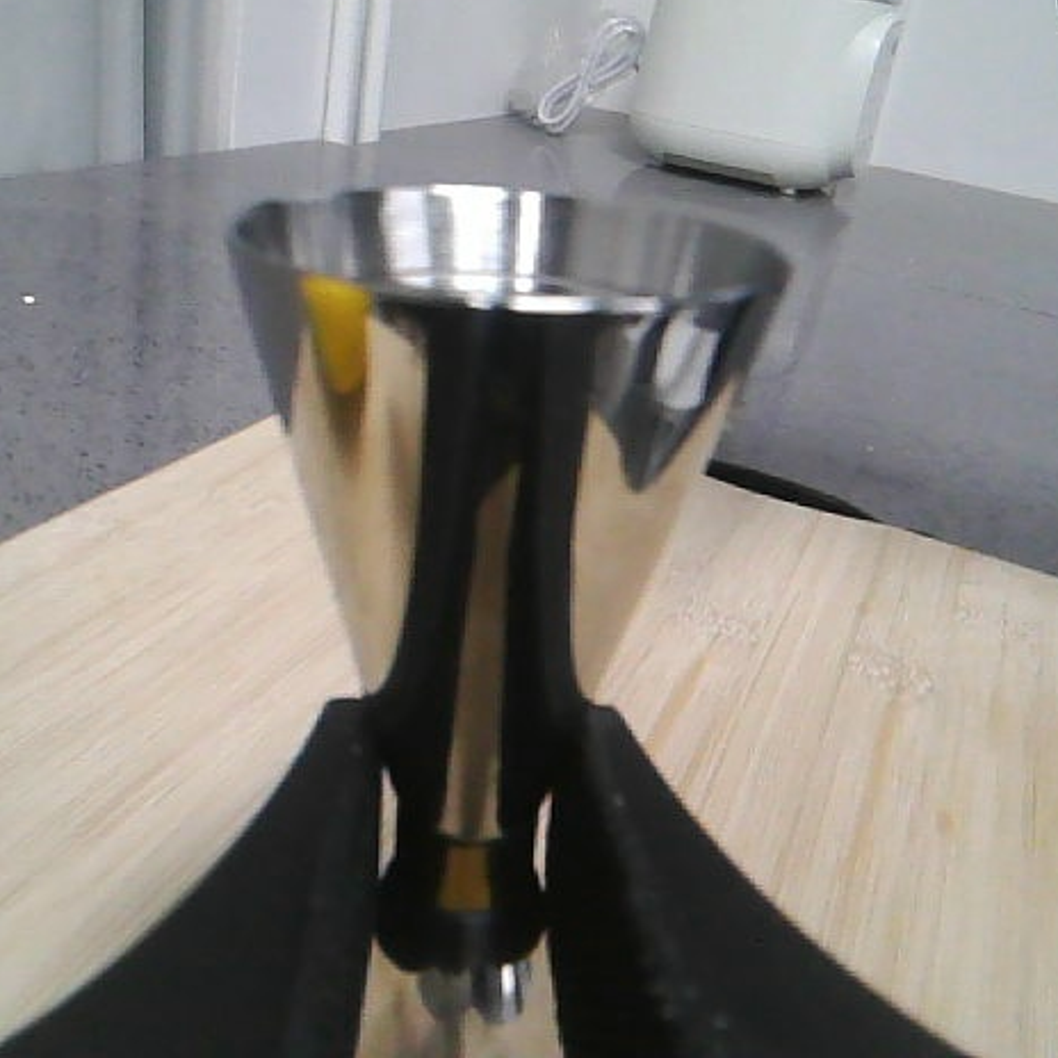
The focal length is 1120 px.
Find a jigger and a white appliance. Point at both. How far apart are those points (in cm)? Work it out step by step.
Jigger: pixel (505, 368), depth: about 7.3 cm
White appliance: pixel (762, 55), depth: about 93.7 cm
Difference across the image: about 40.9 cm
Depth difference = 93.7 - 7.3 = 86.4 cm
Distance = sqrt(difference across the image^2 + depth difference^2) = sqrt(40.9^2 + 86.4^2) = 95.6 cm
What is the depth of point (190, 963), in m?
0.069
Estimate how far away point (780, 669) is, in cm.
25.7
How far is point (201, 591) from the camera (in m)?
0.252
